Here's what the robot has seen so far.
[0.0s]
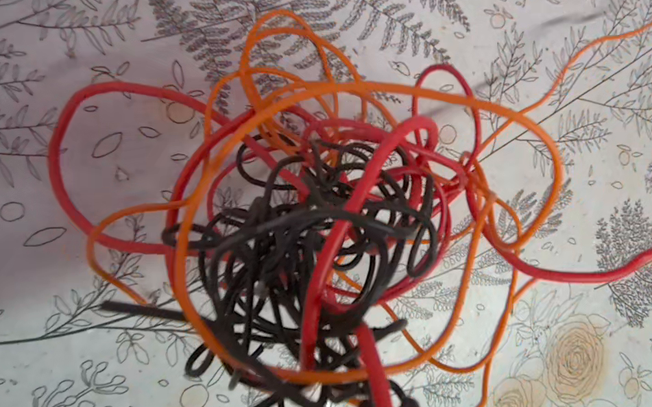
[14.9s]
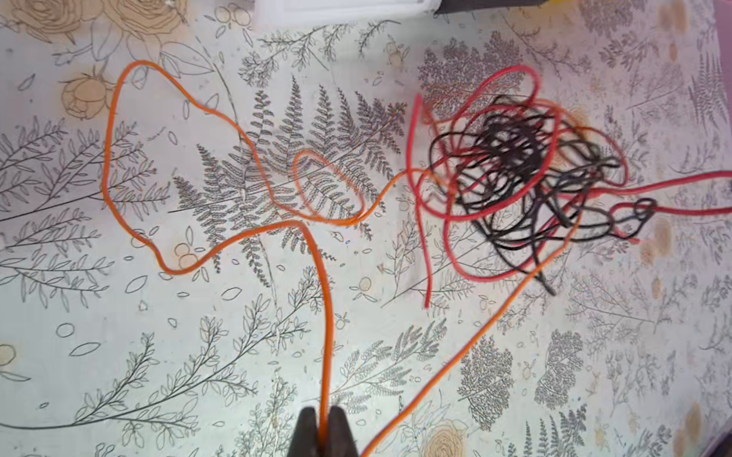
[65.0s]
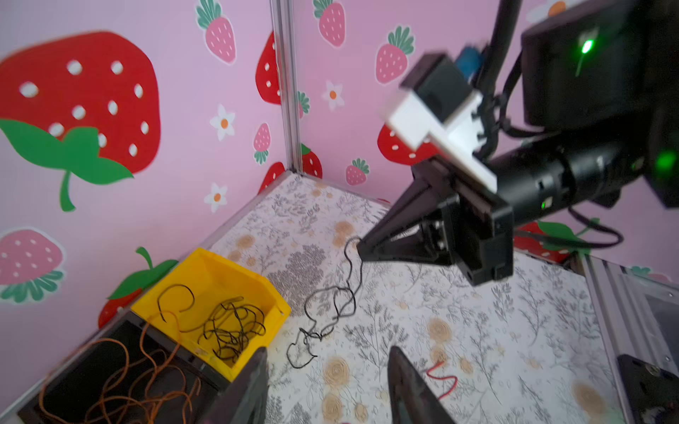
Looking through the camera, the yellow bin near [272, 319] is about 36.0 cm away.
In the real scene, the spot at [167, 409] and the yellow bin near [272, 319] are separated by 16.4 cm, point to point.
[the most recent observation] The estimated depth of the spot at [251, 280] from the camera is 37.1 cm.
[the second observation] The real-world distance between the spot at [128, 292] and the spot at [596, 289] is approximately 39.3 cm.
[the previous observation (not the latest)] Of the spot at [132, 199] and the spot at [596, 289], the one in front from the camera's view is the spot at [132, 199].
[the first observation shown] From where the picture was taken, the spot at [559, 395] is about 22.1 cm away.
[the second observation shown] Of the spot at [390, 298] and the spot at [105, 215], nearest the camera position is the spot at [105, 215].
